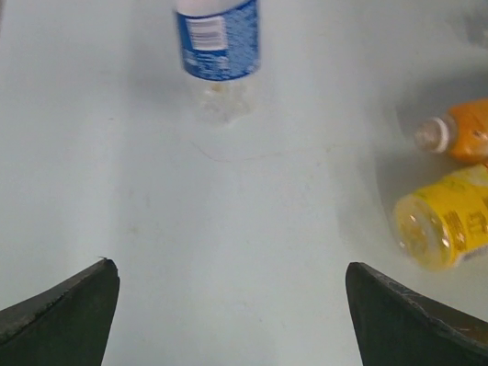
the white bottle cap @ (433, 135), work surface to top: 47 millimetres.
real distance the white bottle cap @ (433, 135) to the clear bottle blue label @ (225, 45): 198 millimetres.
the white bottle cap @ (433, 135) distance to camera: 349 millimetres.
